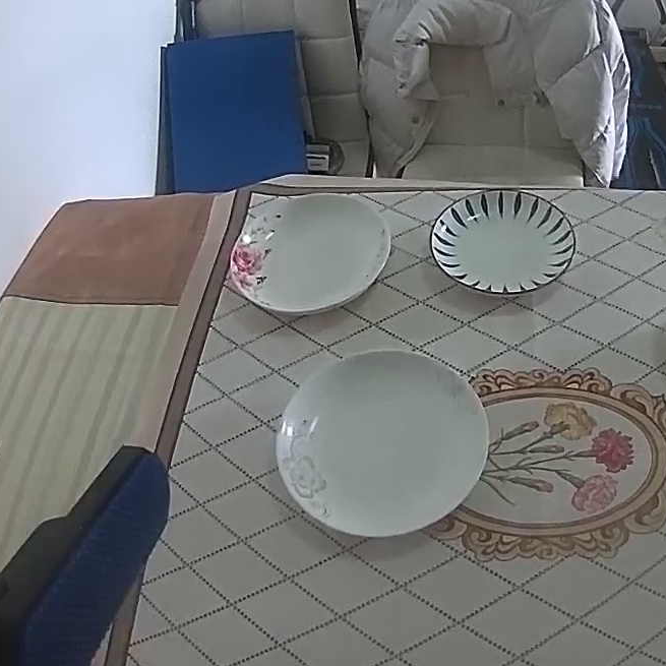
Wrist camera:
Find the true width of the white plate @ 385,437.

20.9 centimeters

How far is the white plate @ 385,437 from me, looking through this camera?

61.6 centimeters

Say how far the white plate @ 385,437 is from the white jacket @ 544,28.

92.4 centimeters

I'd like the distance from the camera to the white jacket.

119.3 centimeters

